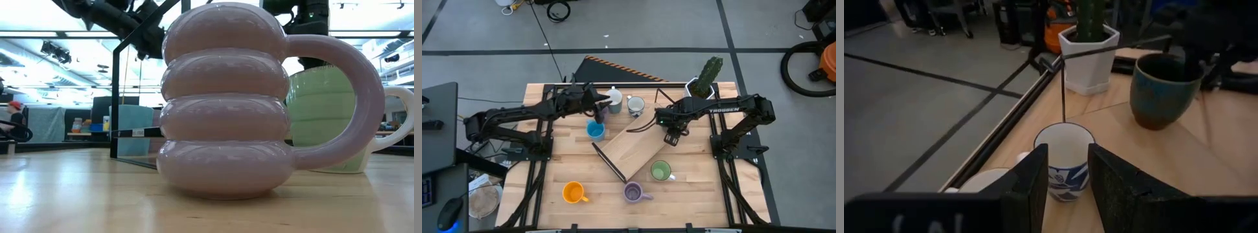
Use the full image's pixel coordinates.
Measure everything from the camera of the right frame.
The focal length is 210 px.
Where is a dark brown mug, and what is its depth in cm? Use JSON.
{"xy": [1165, 87], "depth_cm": 31.0}
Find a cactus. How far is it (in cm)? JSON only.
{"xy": [1090, 19], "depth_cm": 45.6}
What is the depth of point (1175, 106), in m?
0.335
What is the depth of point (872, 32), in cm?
388.1
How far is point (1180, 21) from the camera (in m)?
0.301
